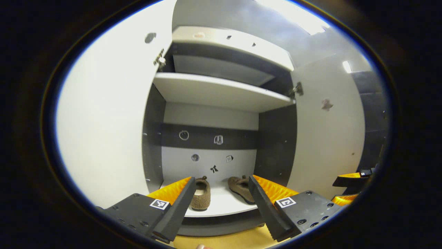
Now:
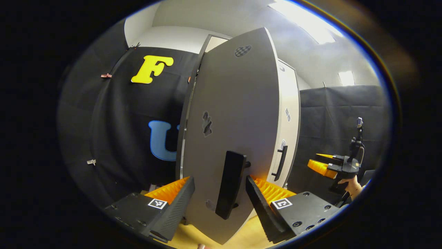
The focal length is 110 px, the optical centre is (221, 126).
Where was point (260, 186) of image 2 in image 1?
on the gripper
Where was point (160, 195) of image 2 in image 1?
on the gripper
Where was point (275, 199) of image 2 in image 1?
on the gripper
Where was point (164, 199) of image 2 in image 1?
on the gripper
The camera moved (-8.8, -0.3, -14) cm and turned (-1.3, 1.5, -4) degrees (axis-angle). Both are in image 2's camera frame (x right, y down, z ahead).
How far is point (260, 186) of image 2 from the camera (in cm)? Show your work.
In image 1: it moves with the camera, so can't triangulate
Depth by eye ≈ 10.7 cm
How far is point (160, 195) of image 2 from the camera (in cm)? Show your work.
In image 1: it moves with the camera, so can't triangulate
Depth by eye ≈ 7.7 cm
